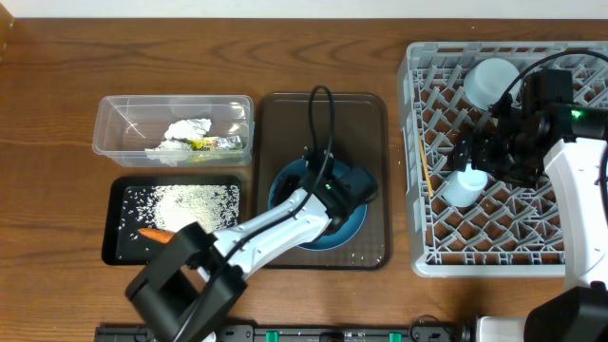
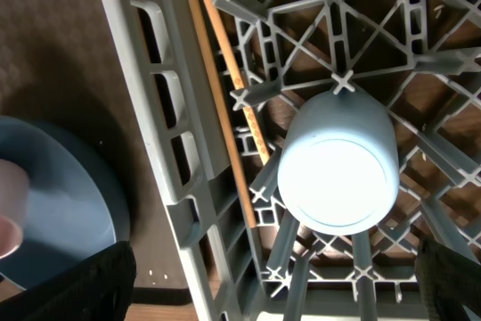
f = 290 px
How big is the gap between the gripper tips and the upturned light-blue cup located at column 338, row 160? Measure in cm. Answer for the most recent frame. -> The gap is 5.8 cm.
